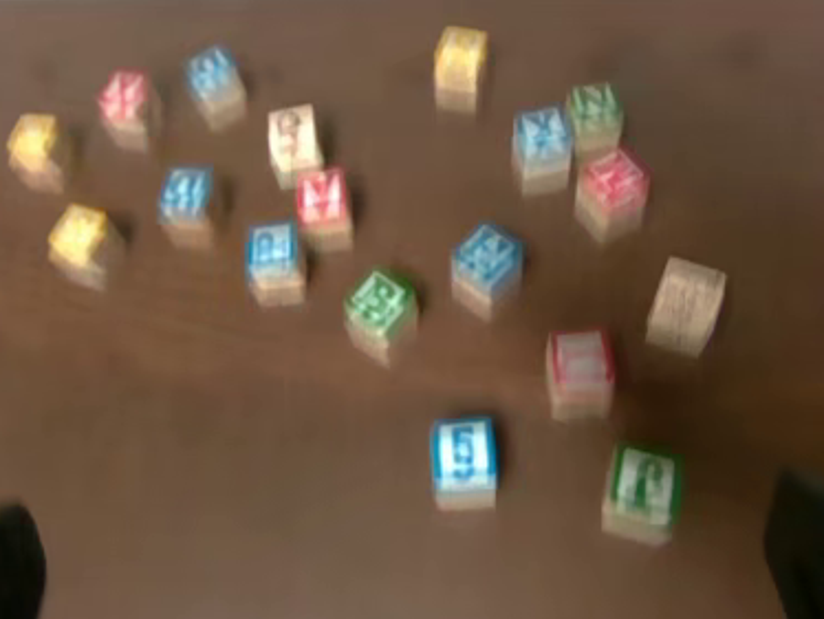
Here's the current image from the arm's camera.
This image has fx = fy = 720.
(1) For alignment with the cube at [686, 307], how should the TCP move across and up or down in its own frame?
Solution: right: 15.5 centimeters and down: 9.3 centimeters
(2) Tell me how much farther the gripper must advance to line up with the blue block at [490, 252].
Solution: 29.9 centimeters
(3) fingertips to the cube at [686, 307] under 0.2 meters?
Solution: no
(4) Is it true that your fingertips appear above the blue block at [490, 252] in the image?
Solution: no
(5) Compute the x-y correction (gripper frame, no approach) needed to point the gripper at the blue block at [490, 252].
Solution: right: 5.8 centimeters and down: 7.9 centimeters
